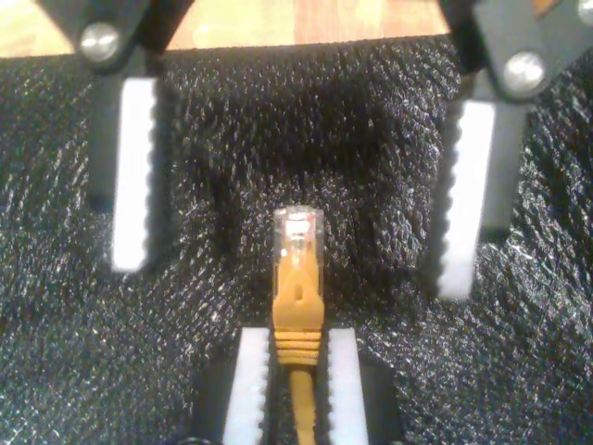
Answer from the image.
### Report the depth value at the spot at pixel (545, 337). Report lengths in centimetres.
Close to 38.1 centimetres.

### Identify whichever of the spot at pixel (52, 93) and the spot at pixel (473, 331) lies farther from the camera.
I'd go with the spot at pixel (52, 93).

### Depth of the spot at pixel (56, 319) from the viewer? Report lengths in centimetres.
The spot at pixel (56, 319) sits about 39.6 centimetres away.

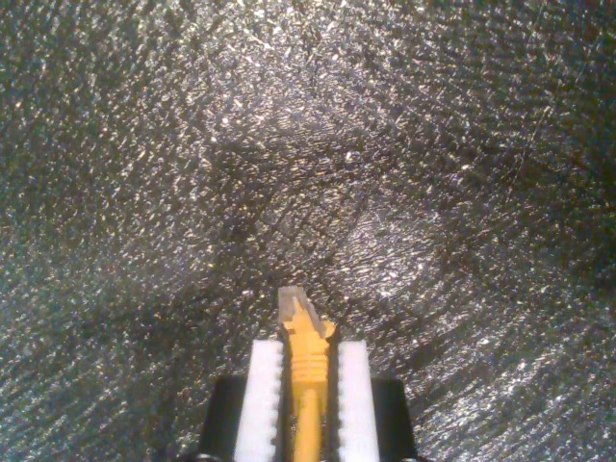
### Report the depth value at the spot at pixel (53, 201). Report lengths in centimetres.
Close to 24.5 centimetres.

### Depth of the spot at pixel (70, 322) from the viewer? Report lengths in centimetres.
The spot at pixel (70, 322) sits about 24.3 centimetres away.

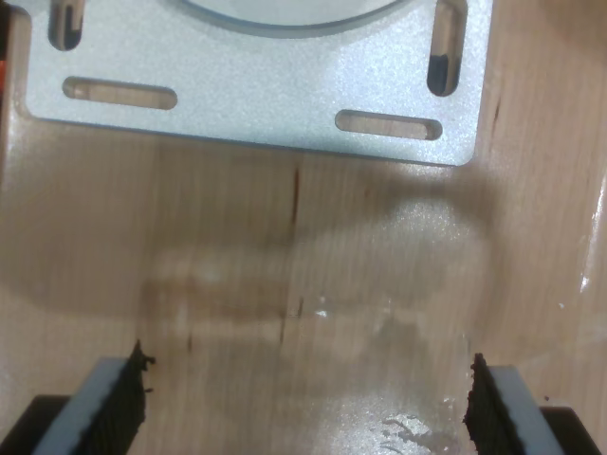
### Report the depth value at the spot at pixel (394, 404). Report lengths in centimetres.
Close to 18.6 centimetres.

### Depth of the spot at pixel (45, 171) from the viewer? Report lengths in centimetres.
The spot at pixel (45, 171) sits about 17.3 centimetres away.

